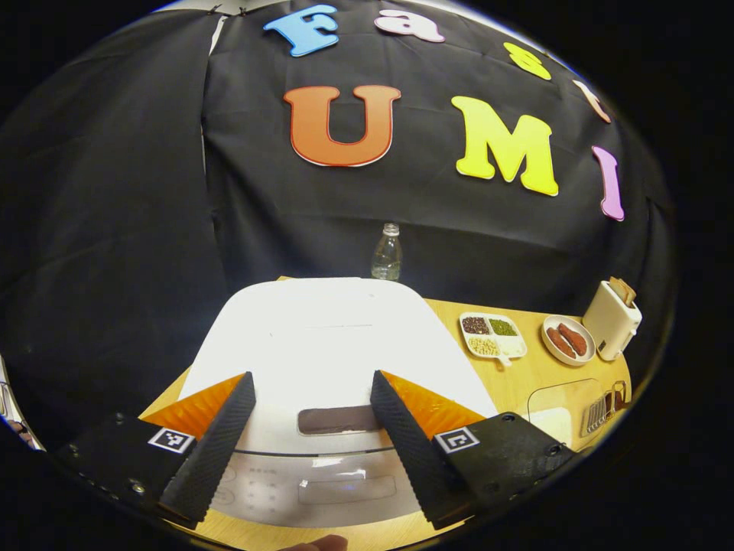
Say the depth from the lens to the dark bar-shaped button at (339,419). 138 millimetres
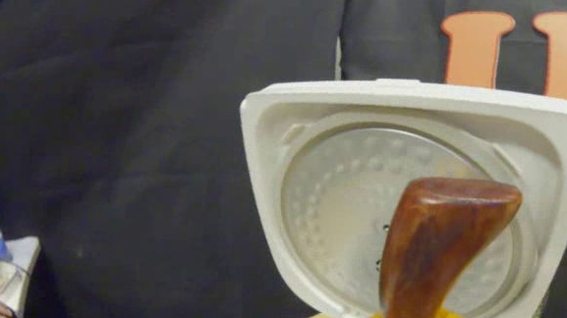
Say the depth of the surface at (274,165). 254 millimetres
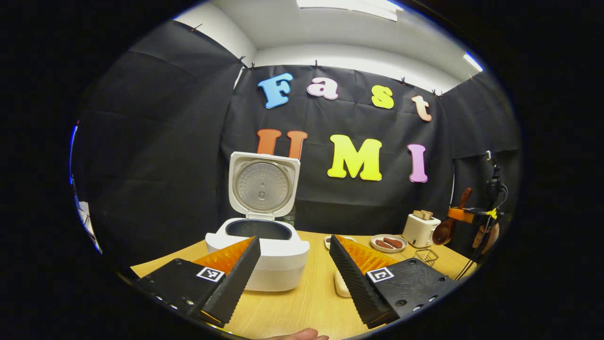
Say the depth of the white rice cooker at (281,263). 240 millimetres
